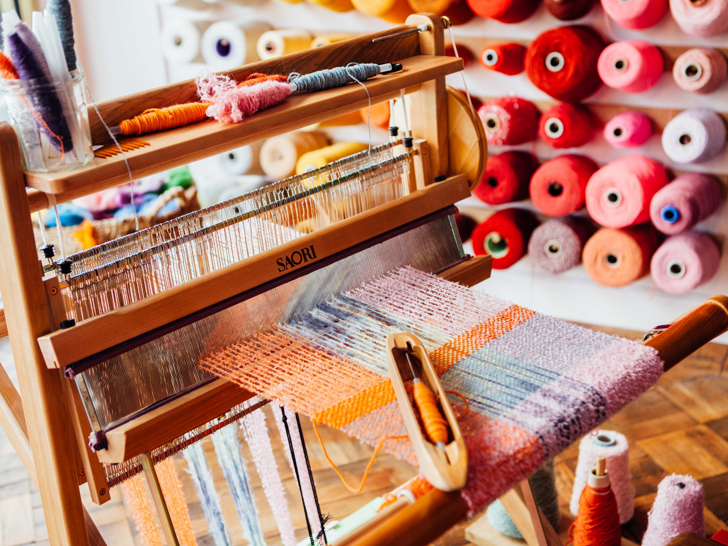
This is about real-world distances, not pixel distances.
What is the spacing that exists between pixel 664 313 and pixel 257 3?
212 centimetres

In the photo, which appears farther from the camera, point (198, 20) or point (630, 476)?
point (198, 20)

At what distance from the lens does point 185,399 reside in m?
1.13

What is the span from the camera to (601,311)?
2.96 m

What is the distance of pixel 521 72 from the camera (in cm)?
270

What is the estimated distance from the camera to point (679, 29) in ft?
7.85

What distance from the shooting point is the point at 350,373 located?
3.66ft

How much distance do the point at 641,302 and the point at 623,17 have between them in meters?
1.12

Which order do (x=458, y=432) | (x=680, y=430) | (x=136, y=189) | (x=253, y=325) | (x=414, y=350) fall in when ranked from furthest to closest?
(x=136, y=189) > (x=680, y=430) > (x=253, y=325) > (x=414, y=350) > (x=458, y=432)

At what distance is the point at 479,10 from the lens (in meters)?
2.52

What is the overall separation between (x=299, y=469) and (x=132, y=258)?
3.11 ft

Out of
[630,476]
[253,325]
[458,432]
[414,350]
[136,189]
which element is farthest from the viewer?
[136,189]

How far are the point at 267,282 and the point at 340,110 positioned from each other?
0.33m

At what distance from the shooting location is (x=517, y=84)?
273cm

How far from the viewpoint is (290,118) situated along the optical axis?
118cm

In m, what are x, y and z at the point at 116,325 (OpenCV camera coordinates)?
(-0.36, 0.08, 1.06)

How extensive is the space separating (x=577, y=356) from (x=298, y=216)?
567 mm

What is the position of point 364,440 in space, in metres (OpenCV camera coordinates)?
(0.00, 0.22, 0.96)

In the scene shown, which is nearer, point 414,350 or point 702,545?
point 414,350

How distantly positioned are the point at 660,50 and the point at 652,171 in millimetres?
412

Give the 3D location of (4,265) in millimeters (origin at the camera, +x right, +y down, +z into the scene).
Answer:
(-496, -11, 996)

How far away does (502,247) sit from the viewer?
287 centimetres
